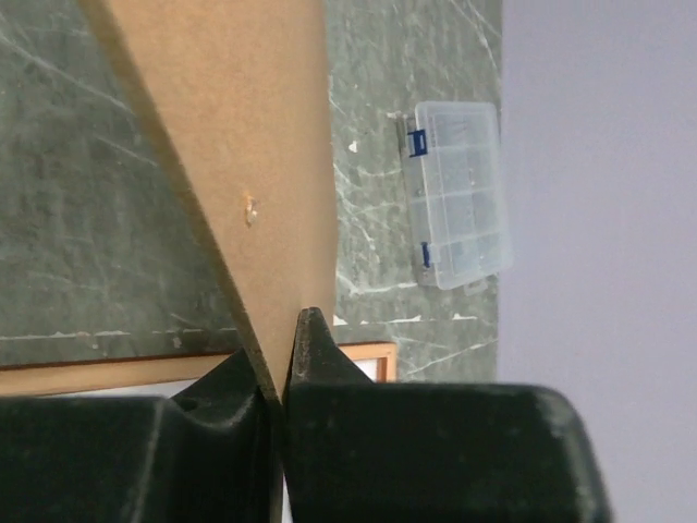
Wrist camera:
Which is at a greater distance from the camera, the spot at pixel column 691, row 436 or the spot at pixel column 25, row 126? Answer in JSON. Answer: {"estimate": "spot at pixel column 691, row 436"}
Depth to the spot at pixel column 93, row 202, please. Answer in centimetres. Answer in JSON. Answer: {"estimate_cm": 32.1}
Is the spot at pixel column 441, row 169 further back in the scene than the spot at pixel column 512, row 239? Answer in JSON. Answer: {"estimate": false}
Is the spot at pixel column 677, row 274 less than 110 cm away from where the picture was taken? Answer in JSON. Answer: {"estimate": true}
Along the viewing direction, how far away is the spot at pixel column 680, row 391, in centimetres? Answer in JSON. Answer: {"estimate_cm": 50.7}
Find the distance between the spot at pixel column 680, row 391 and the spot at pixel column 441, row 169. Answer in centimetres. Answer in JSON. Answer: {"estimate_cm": 33.4}
